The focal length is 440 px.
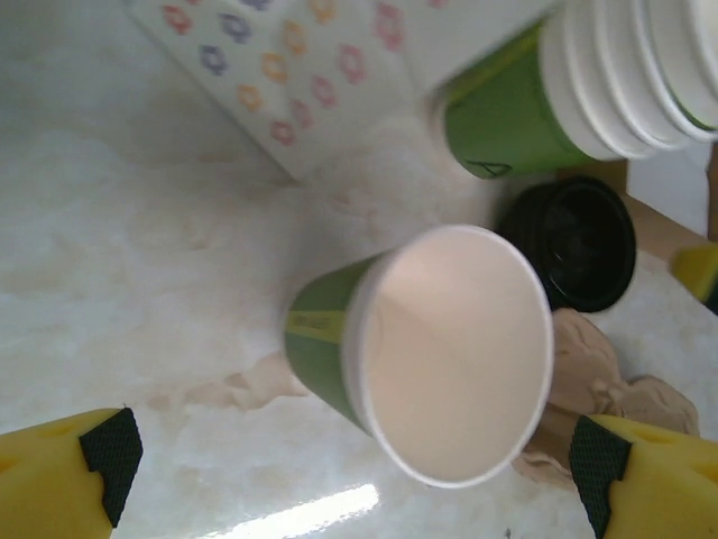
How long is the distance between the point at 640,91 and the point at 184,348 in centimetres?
22.5

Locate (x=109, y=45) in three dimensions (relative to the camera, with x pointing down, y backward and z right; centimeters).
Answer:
(-10.6, -20.3, -11.3)

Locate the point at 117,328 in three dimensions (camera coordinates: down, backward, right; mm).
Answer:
(25, -198, -106)

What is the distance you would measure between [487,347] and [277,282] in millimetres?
111

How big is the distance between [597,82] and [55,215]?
0.24 m

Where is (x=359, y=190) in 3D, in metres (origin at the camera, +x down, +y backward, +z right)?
(-0.049, -0.263, 0.005)

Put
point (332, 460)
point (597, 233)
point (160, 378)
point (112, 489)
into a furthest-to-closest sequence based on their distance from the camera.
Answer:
1. point (597, 233)
2. point (332, 460)
3. point (160, 378)
4. point (112, 489)

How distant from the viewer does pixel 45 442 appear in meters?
0.07

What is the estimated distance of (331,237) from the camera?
252 millimetres

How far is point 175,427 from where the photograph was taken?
0.679 ft

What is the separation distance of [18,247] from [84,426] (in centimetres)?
14.1

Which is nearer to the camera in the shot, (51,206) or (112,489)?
(112,489)

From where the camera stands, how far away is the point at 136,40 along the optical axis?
0.685ft

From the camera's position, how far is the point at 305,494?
235 millimetres

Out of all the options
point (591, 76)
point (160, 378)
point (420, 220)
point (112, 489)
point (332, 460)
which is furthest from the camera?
point (420, 220)

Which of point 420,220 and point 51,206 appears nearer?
point 51,206

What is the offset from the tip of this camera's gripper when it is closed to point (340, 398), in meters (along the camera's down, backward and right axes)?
(0.010, -0.062, -0.005)

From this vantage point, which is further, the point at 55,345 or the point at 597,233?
the point at 597,233

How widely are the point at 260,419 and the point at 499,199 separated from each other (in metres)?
0.22

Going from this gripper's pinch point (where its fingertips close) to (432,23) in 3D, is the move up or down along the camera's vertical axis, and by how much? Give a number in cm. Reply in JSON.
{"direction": "up", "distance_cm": 10.5}

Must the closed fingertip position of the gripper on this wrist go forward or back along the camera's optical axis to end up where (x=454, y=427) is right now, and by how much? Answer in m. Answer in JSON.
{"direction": "forward", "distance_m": 0.086}

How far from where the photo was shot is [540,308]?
16.9cm

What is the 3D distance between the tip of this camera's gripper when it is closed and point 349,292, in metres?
0.07

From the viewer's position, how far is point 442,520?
27.6cm

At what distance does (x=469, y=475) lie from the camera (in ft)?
0.50

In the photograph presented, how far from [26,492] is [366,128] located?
150 mm

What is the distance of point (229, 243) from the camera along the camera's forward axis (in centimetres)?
22.4
